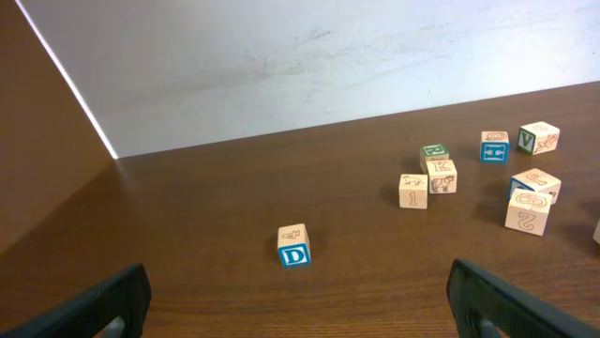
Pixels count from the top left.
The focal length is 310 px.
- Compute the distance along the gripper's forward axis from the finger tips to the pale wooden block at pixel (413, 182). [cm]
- around 23.8 centimeters
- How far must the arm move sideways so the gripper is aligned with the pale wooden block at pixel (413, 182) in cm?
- right: 12.9 centimeters
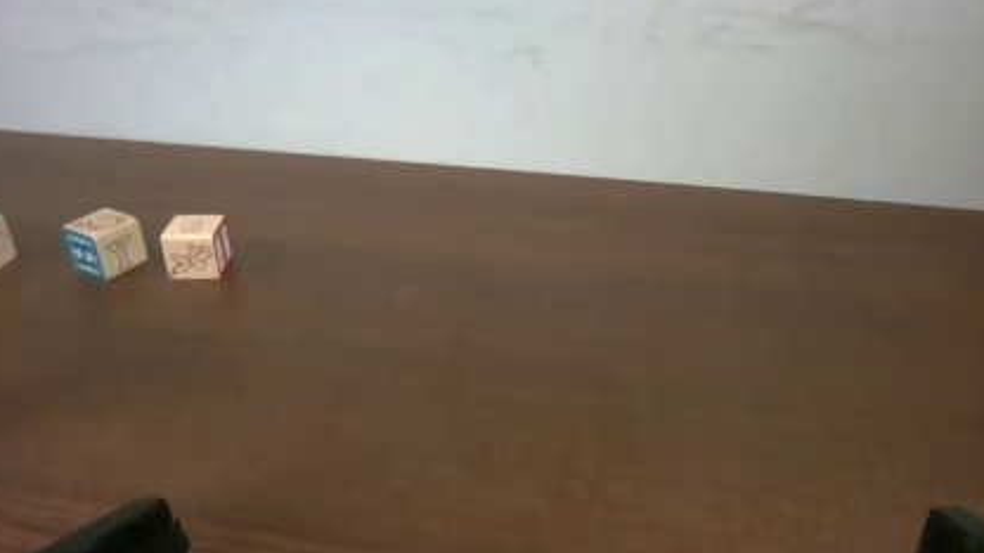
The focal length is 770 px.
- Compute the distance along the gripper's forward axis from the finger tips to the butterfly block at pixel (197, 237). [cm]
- around 34.7 centimeters
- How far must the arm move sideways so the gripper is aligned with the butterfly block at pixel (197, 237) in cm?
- left: 20.9 centimeters
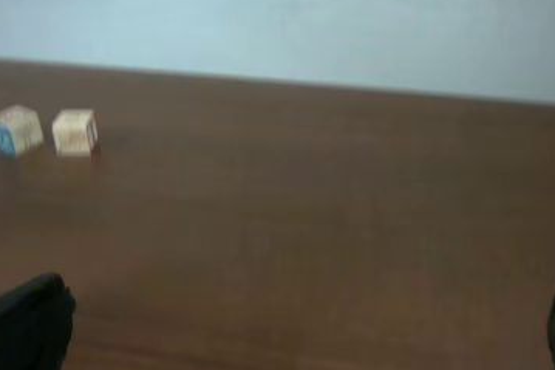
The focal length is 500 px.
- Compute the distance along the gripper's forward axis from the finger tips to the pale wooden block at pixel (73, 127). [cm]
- around 34.2 centimeters
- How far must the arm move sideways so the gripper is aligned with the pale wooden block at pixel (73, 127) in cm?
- left: 21.8 centimeters
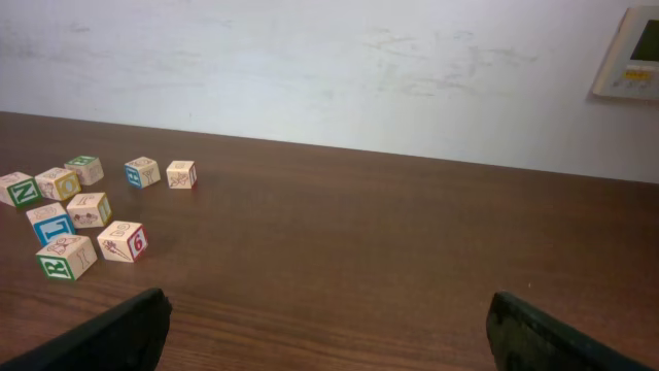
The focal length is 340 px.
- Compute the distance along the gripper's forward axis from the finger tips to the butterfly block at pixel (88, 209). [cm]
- around 25.1 centimeters
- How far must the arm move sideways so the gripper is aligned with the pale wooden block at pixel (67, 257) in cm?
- left: 23.7 centimeters
